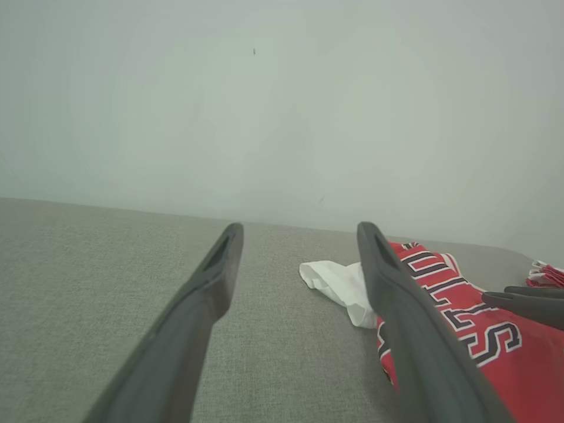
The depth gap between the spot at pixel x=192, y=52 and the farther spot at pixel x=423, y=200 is 18.0 centimeters.
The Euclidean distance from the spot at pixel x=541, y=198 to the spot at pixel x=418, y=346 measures 93.3 centimeters.
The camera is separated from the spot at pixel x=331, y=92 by 53.0 centimeters.
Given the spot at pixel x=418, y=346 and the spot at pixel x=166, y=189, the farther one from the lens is the spot at pixel x=166, y=189.
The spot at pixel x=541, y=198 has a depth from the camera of 70.8 centimeters.
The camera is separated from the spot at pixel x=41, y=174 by 51.1 centimeters.
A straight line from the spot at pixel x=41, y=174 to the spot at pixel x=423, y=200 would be 78.1 centimeters long.
